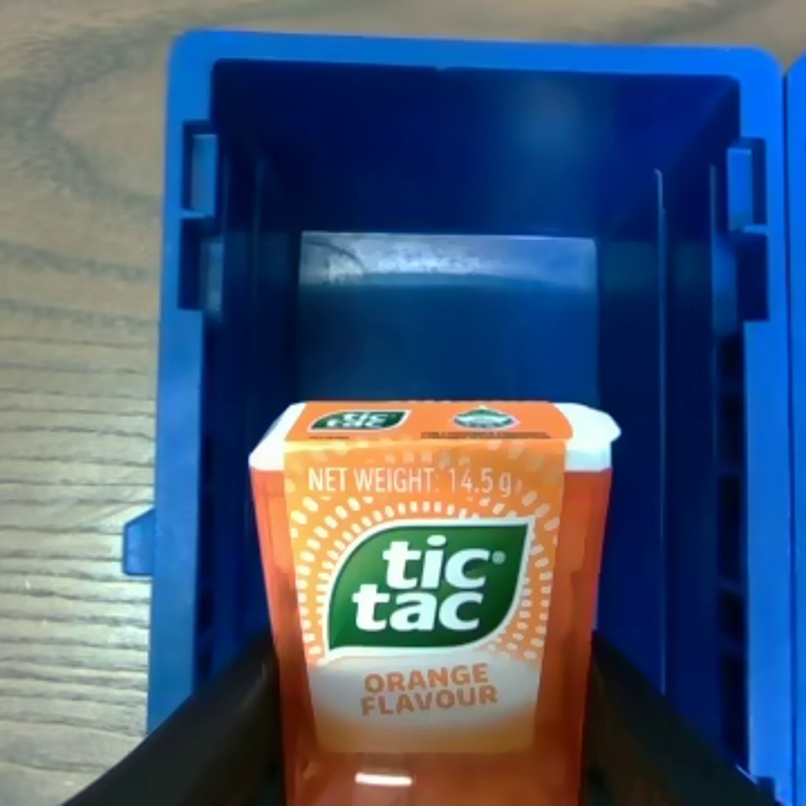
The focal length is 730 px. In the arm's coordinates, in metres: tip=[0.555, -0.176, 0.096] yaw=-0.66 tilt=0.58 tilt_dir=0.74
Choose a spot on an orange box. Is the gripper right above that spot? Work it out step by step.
Orange box: at (439, 587)
Going straight down, the gripper lands at: (420, 673)
Error right in the picture ≈ 0.000 m
Error up in the picture ≈ 0.014 m
Picture right, in the arm's axes = (cos(yaw), sin(yaw)) = (cos(-0.66), sin(-0.66)) = (0.790, -0.613)
Picture up, in the arm's axes = (-sin(yaw), cos(yaw)) = (0.613, 0.790)
Move = error right × picture right + error up × picture up = 0.000 × (0.790, -0.613) + 0.014 × (0.613, 0.790) = (0.009, 0.011) m
Target = tip + move = (0.555, -0.176) + (0.009, 0.011) = (0.564, -0.165) m
Length of the move = √(0.009² + 0.011²) = 0.014 m
Lined up (within 0.02 m)? 0.014 < 0.02, so yes
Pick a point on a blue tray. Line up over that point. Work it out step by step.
Blue tray: at (177, 404)
Going straight down, the gripper lands at: (420, 673)
Error right in the picture ≈ -0.037 m
Error up in the picture ≈ 0.036 m
Picture right, in the arm's axes = (cos(yaw), sin(yaw)) = (cos(-0.66), sin(-0.66)) = (0.790, -0.613)
Picture up, in the arm's axes = (-sin(yaw), cos(yaw)) = (0.613, 0.790)
Move = error right × picture right + error up × picture up = -0.037 × (0.790, -0.613) + 0.036 × (0.613, 0.790) = (-0.007, 0.051) m
Target = tip + move = (0.555, -0.176) + (-0.007, 0.051) = (0.548, -0.125) m
Length of the move = √((-0.007)² + 0.051²) = 0.051 m
Lined up before the move (within 0.02 m)? 0.051 ≥ 0.02, so no
